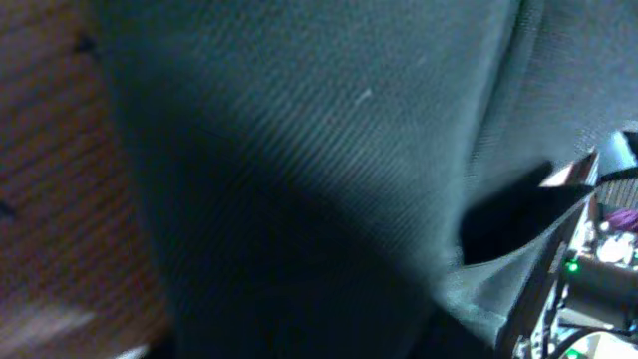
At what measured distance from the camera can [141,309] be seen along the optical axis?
88mm

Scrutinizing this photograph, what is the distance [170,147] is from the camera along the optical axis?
0.078 meters

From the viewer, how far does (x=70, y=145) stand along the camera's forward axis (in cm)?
7.2

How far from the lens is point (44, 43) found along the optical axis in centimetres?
6.6

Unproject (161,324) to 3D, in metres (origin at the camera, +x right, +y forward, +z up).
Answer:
(-0.046, 0.093, -0.042)

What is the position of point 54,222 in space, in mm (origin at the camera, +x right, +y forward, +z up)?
(-60, 72, -10)

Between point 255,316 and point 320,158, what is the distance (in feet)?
0.147

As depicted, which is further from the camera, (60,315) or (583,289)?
(583,289)

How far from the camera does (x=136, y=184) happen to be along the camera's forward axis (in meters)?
0.080

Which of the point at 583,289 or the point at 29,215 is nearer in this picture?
the point at 29,215

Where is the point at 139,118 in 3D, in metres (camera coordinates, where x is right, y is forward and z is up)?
(-0.043, 0.076, 0.015)

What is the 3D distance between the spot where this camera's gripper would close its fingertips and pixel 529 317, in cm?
33.9

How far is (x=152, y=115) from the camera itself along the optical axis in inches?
2.98

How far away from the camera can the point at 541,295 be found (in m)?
0.339

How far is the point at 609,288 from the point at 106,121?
0.443 metres

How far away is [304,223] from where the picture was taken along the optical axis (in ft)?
0.299

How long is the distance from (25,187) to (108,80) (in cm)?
2.9

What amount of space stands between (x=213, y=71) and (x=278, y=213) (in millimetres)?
39

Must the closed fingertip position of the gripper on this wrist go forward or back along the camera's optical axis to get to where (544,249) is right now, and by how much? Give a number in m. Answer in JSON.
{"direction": "forward", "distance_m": 0.271}

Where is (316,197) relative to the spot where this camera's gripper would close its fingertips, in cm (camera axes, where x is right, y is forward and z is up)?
(0.0, -0.4, 2.9)

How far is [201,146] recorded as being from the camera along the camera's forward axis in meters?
0.079

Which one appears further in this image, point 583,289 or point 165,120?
point 583,289

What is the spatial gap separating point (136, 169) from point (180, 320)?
1.70 inches

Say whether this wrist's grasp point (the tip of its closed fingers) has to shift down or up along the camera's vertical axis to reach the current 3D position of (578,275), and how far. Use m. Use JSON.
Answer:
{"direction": "down", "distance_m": 0.068}

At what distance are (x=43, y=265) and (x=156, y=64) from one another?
52mm
